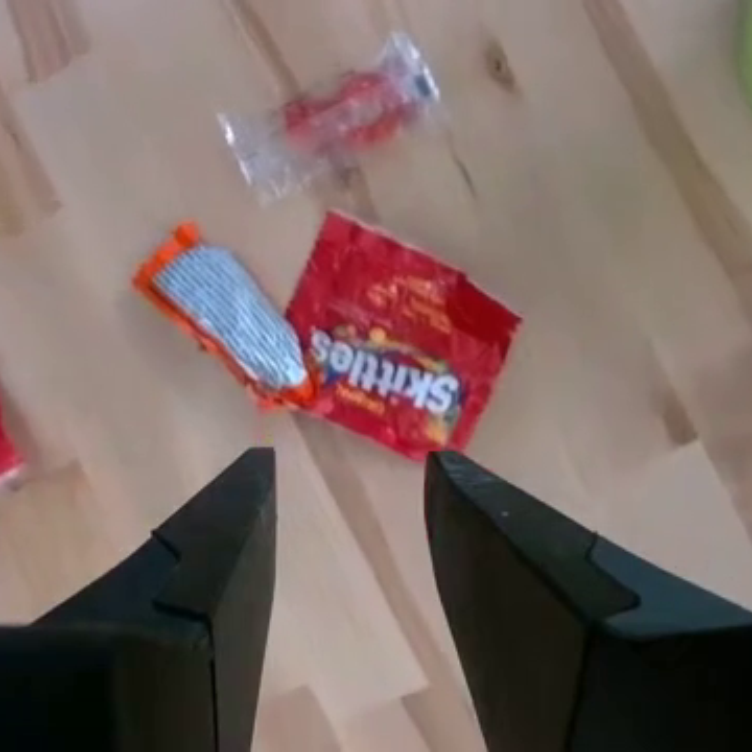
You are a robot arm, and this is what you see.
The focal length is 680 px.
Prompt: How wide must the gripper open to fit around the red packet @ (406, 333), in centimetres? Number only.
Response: 8.1

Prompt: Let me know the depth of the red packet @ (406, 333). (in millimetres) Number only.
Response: 251

